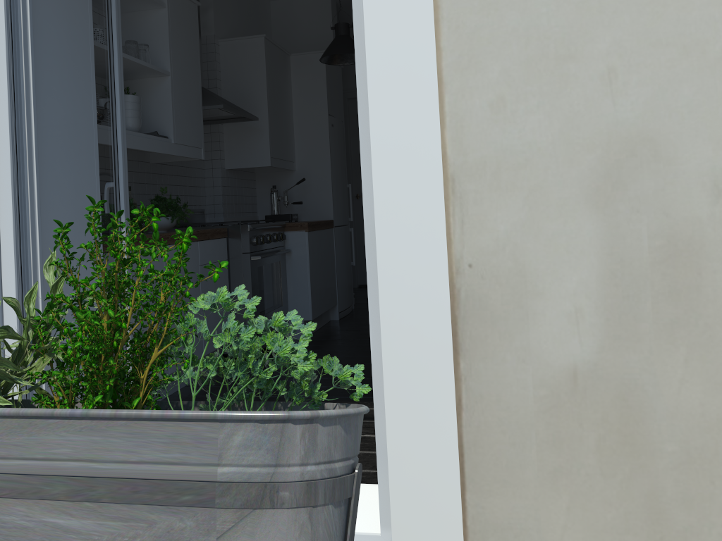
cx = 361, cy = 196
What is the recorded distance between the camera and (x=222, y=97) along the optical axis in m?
4.96

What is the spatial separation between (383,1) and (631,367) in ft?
3.40

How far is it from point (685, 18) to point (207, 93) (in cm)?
338

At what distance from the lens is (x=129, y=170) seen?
12.7 ft

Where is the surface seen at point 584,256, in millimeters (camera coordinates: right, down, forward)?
(494, 131, 1371)

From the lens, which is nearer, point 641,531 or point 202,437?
point 202,437

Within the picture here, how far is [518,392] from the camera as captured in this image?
1396mm

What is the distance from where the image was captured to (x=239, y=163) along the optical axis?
4.92 metres

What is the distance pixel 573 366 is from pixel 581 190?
390mm

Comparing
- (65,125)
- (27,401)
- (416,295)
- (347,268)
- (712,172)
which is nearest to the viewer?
(27,401)

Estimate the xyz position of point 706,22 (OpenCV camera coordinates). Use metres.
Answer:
(0.74, -0.37, 1.33)

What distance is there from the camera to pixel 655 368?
4.39 feet

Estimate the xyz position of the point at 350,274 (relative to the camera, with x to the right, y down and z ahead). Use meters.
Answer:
(-0.10, 0.74, 5.89)

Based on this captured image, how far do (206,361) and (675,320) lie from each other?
1094 mm

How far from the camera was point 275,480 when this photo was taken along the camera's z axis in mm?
486

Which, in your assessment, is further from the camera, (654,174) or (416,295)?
(416,295)

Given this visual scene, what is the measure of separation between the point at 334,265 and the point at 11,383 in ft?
15.8

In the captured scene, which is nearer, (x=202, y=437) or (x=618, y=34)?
(x=202, y=437)

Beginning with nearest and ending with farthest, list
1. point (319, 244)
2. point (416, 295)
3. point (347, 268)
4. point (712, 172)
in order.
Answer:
point (712, 172) < point (416, 295) < point (319, 244) < point (347, 268)

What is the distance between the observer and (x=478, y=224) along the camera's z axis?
55.8 inches

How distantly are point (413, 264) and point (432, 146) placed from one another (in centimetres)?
30

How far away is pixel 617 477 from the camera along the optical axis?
4.43 ft

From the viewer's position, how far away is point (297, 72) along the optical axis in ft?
18.1
